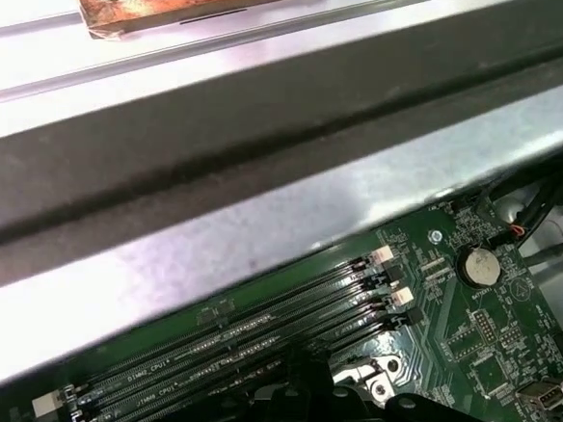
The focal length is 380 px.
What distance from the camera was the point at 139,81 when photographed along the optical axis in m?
0.219

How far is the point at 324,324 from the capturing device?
0.178 meters

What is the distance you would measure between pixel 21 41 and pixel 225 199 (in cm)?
24.9

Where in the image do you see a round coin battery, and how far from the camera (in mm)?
(476, 266), 195 mm

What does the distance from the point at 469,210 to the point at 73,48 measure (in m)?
0.242

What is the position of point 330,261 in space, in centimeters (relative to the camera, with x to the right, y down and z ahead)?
(2.4, 2.5, 18.7)

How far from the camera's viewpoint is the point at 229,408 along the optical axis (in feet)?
0.283

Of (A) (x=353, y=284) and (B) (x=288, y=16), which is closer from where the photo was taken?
(A) (x=353, y=284)

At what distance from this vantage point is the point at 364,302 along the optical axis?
0.600 feet

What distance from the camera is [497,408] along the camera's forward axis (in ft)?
0.599

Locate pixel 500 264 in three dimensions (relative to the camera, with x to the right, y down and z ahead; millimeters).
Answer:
(119, 29, 205)

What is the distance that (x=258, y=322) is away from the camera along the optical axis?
0.174 m

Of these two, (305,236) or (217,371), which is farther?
(217,371)

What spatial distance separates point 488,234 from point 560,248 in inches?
2.43

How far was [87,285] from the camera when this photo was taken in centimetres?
3.0

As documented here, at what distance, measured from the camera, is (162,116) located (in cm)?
3.4

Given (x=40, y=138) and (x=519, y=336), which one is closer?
(x=40, y=138)

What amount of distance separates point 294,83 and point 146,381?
0.526 feet
